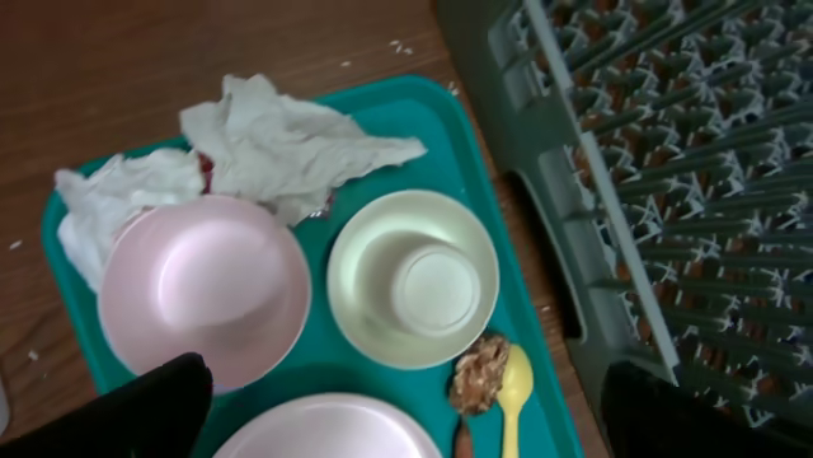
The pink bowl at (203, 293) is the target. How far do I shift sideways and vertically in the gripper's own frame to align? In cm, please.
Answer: 14.2 cm left; 9.4 cm down
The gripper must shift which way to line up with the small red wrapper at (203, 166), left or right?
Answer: Left
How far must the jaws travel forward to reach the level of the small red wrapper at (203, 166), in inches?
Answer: Approx. 6.4 in
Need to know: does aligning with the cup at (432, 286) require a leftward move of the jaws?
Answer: No
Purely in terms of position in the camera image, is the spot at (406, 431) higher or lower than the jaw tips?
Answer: Lower
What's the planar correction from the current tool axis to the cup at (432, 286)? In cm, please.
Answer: 1.5 cm right; 6.2 cm down
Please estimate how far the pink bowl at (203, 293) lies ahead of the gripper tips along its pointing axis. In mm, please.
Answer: Approx. 167 mm
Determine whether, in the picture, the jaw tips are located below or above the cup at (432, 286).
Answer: Below
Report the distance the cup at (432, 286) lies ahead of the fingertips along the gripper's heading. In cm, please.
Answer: Approx. 12.9 cm
